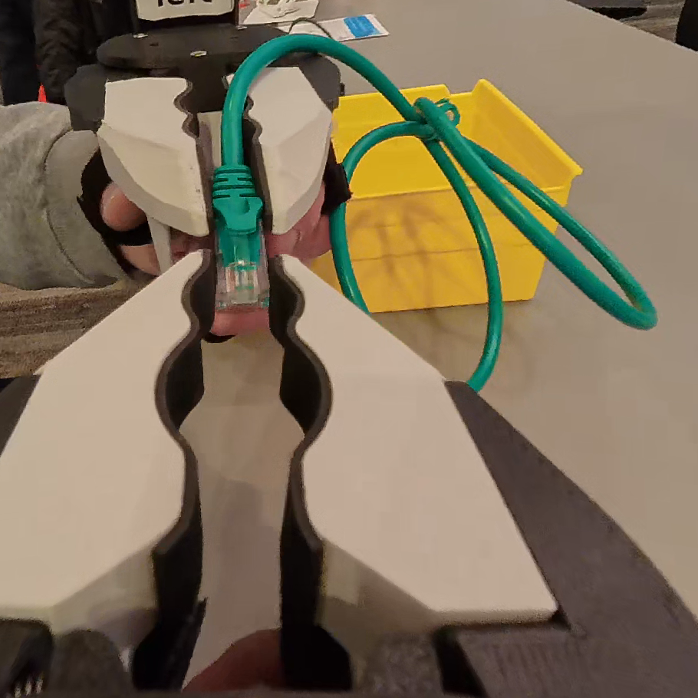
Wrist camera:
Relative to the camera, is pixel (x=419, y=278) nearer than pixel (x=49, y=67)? Yes
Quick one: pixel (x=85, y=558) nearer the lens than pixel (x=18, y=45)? Yes
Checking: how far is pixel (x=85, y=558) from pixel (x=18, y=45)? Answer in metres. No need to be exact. 2.83 metres
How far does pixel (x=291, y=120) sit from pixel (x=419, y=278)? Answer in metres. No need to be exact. 0.29 metres
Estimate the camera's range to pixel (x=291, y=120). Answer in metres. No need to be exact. 0.17 metres
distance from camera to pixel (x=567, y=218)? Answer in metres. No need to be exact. 0.29 metres
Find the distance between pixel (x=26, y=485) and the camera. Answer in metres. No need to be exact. 0.07 metres
